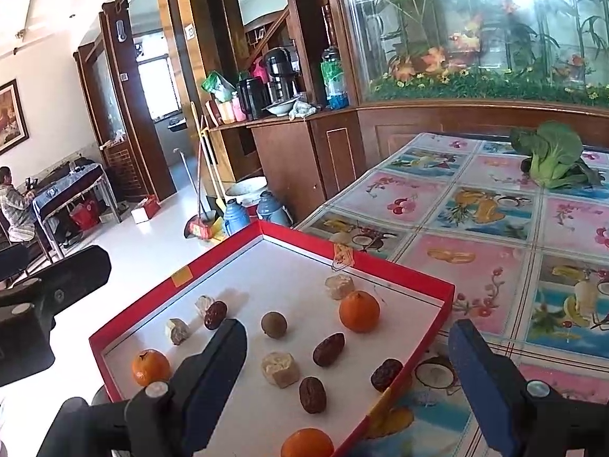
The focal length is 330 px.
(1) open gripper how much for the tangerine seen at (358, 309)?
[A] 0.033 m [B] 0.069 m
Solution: [A]
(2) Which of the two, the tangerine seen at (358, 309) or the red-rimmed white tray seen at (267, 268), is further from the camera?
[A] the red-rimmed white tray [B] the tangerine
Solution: [A]
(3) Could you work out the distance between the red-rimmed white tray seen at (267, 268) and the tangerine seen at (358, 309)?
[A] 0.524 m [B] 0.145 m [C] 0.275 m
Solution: [B]
